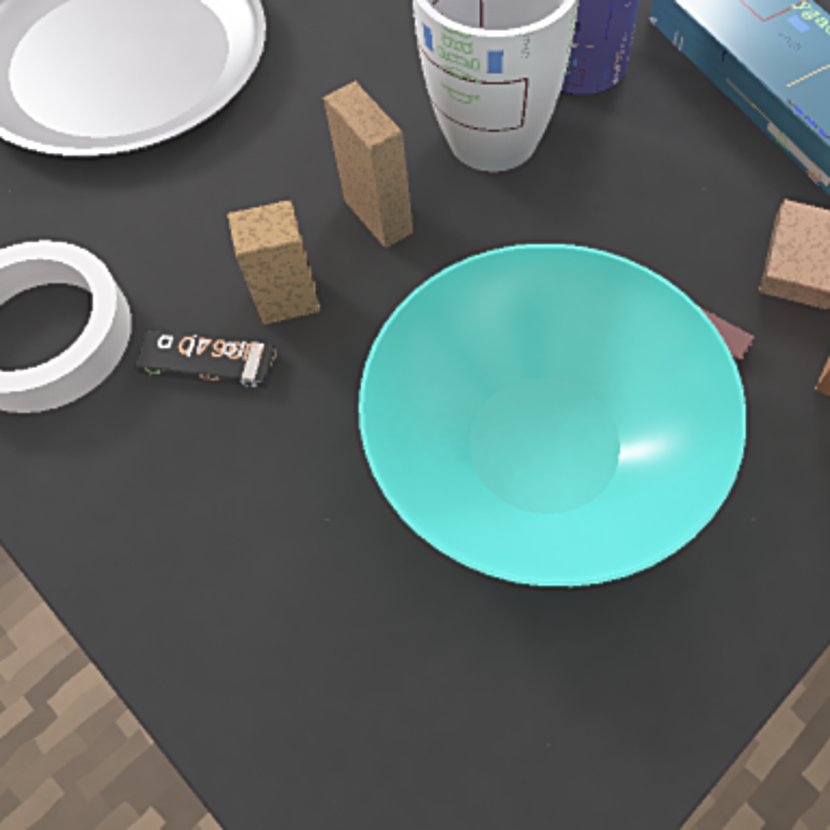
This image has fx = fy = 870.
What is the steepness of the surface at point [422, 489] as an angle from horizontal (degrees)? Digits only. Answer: 44
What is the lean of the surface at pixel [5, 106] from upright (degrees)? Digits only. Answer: 68
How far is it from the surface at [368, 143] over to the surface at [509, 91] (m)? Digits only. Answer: 0.088
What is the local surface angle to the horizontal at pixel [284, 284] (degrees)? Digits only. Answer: 90
